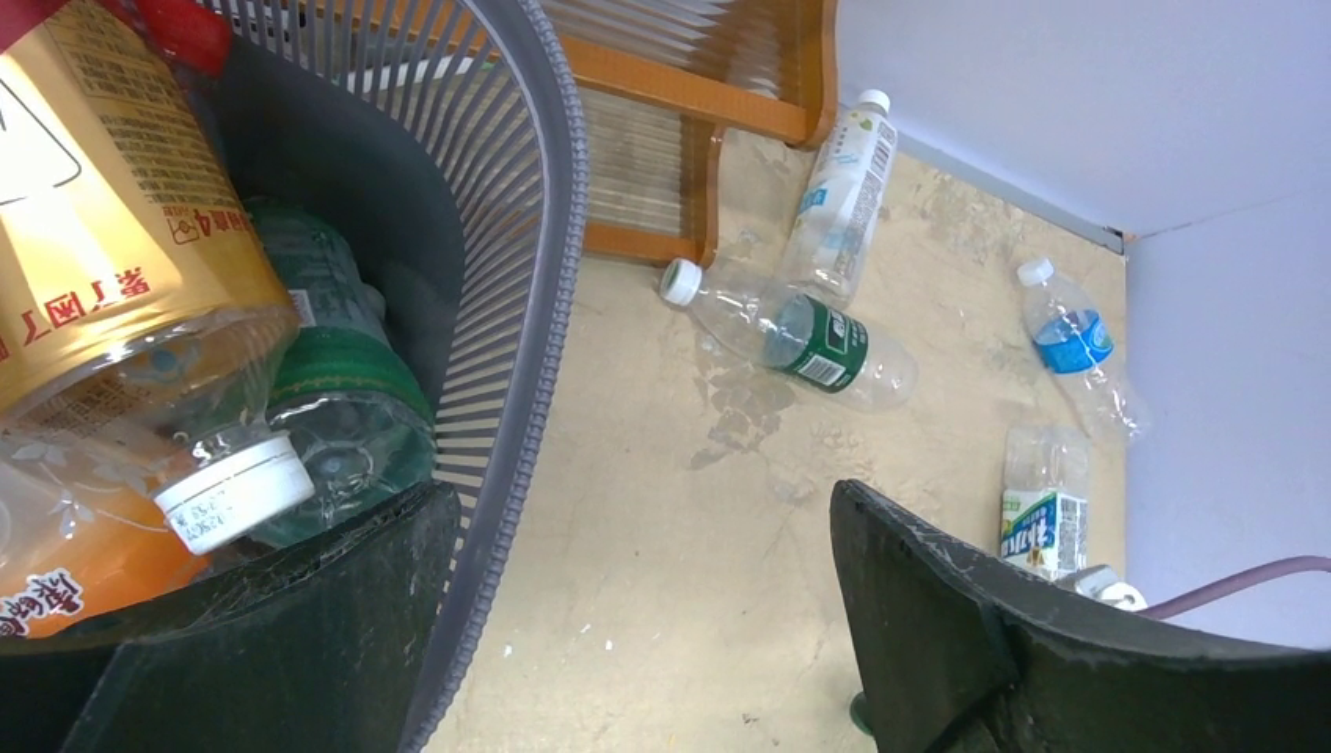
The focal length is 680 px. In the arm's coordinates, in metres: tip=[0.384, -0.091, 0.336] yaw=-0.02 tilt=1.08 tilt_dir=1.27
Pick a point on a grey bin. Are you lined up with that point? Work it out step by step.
Grey bin: pixel (418, 137)
Going straight down, the gripper lands at: (425, 494)
Error right in the image ≈ -0.041 m
Error up in the image ≈ 0.134 m
Image right, in the arm's axes = (cos(yaw), sin(yaw)) = (cos(-0.02), sin(-0.02)) = (1.000, -0.020)
Image up, in the arm's axes = (-sin(yaw), cos(yaw)) = (0.020, 1.000)
Move = error right * image right + error up * image up = -0.041 * (1.000, -0.020) + 0.134 * (0.020, 1.000) = (-0.038, 0.135) m
Target = tip + move = (0.384, -0.091) + (-0.038, 0.135) = (0.346, 0.044) m
Length of the move = sqrt((-0.038)^2 + 0.135^2) = 0.140 m
Lined up (within 0.02 m)? 0.140 >= 0.02, so no
